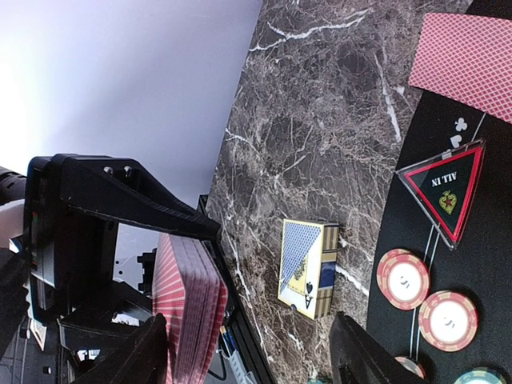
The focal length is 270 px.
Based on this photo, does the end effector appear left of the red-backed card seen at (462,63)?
Yes.
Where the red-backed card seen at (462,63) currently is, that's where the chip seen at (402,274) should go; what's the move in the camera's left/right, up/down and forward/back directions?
Right by 35 millimeters; up by 142 millimeters; back by 35 millimeters.
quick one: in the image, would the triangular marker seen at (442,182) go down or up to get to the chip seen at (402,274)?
Down.
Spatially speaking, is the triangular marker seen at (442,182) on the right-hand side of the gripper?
Yes.
